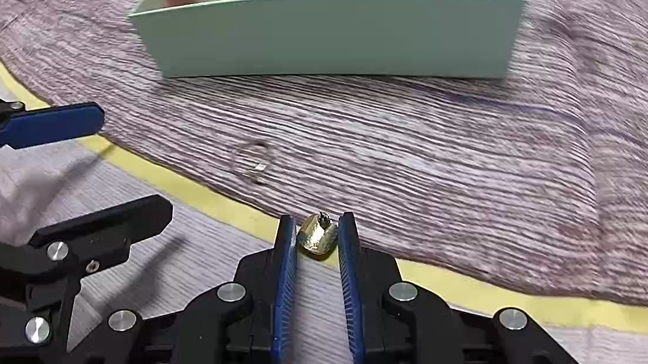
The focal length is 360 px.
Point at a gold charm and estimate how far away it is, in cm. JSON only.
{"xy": [318, 237], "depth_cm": 12.6}
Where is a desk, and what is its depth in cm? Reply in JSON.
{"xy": [613, 148], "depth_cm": 12.7}
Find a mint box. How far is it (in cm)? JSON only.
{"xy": [338, 37], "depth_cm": 16.2}
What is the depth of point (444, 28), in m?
0.15
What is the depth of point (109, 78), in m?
0.21
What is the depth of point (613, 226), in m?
0.10
